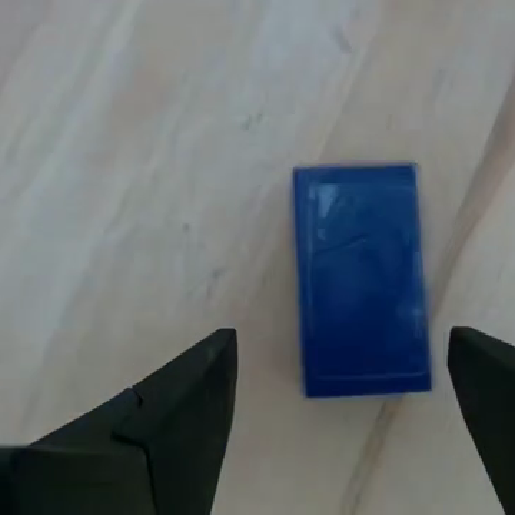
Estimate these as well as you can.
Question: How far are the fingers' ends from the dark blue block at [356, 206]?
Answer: 1.5 inches

